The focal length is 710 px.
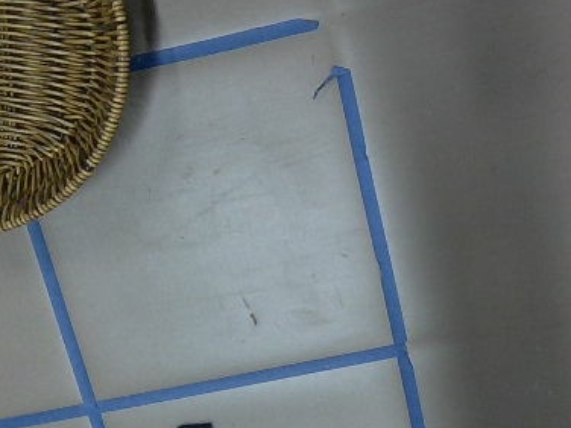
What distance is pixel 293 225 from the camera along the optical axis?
0.495 m

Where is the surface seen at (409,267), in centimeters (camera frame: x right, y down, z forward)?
(8.7, 3.8, 49.1)

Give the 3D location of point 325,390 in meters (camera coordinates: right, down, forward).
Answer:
(0.030, 0.130, 0.523)

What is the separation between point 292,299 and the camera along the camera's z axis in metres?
0.509

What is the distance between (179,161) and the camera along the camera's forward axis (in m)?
0.494

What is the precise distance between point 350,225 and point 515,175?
11.8cm

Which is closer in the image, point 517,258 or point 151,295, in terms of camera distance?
point 517,258

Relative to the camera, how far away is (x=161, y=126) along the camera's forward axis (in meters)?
0.489

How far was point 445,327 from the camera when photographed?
1.636ft

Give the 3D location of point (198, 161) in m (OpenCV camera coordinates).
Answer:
(-0.059, -0.036, 0.492)

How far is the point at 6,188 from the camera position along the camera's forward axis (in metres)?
0.500

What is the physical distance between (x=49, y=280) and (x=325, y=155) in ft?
0.717

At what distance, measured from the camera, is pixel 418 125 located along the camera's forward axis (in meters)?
0.466

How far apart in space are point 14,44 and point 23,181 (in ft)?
0.294

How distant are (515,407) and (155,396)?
267mm

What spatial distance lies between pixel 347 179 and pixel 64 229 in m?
0.202

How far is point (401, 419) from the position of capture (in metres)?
0.521

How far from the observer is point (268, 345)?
521mm

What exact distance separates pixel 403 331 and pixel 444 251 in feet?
0.219
